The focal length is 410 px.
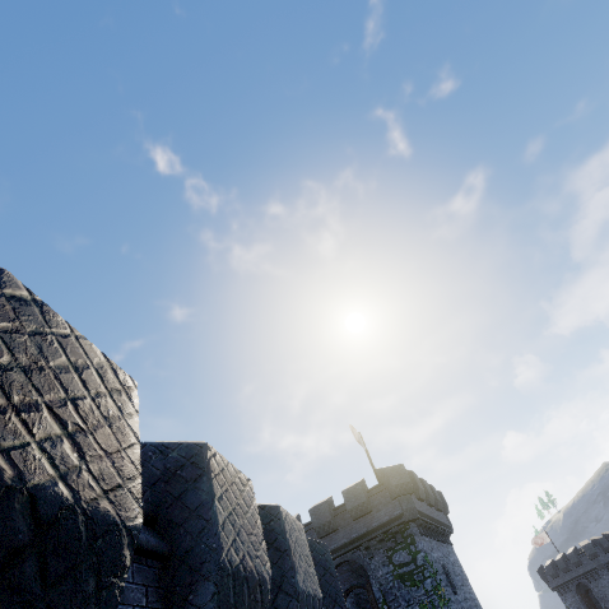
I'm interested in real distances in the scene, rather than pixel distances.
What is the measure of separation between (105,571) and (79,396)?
3.25 ft

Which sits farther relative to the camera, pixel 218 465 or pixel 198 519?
pixel 218 465

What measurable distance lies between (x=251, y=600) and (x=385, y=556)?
22741 mm

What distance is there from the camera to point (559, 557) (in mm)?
53866

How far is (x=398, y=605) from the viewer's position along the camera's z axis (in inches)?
827

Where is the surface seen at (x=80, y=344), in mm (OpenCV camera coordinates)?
(-1460, 285, 2856)

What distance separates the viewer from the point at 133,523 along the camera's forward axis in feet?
8.37

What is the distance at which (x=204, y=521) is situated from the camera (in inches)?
147

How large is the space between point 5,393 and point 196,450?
245cm

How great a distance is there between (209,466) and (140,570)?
103 cm

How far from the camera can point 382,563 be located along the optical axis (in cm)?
2247

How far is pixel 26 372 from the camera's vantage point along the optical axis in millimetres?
2253

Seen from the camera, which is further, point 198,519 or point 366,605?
point 366,605

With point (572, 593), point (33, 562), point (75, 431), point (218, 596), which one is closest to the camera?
point (33, 562)

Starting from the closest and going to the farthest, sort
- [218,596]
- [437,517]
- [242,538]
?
[218,596] → [242,538] → [437,517]

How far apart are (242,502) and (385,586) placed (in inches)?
892

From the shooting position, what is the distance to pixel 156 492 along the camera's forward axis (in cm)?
406

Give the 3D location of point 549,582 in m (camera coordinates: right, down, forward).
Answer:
(36.87, 41.90, 55.58)

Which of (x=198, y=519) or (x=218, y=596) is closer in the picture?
(x=218, y=596)

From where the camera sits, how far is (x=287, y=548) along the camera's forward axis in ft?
18.5

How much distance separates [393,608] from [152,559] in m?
23.6

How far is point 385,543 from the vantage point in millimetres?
22878

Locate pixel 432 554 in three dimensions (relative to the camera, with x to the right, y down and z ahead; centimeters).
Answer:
(768, 1494, 2277)
